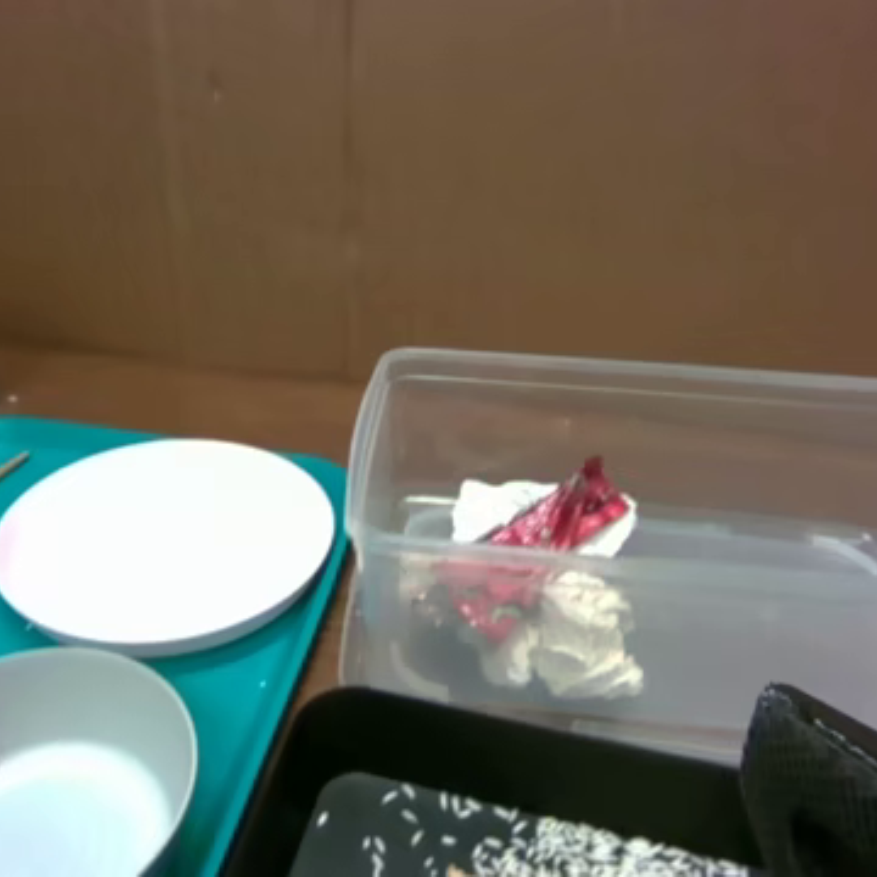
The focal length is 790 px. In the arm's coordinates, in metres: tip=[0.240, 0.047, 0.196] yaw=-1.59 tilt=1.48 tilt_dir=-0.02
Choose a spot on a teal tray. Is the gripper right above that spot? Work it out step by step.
Teal tray: pixel (232, 680)
Spot straight below the gripper: below the picture
Error right in the picture ~ -0.058 m
Error up in the picture ~ 0.198 m
Picture right, in the arm's axes = (cos(yaw), sin(yaw)) = (cos(-1.59), sin(-1.59)) = (-0.019, -1.000)
Picture up, in the arm's axes = (-sin(yaw), cos(yaw)) = (1.000, -0.019)
Move = error right * picture right + error up * picture up = -0.058 * (-0.019, -1.000) + 0.198 * (1.000, -0.019) = (0.199, 0.054) m
Goal = tip + move = (0.240, 0.047) + (0.199, 0.054) = (0.439, 0.101) m
Distance to move = sqrt(0.199**2 + 0.054**2) = 0.206 m
Lined up (within 0.02 m)? 0.206 >= 0.02, so no
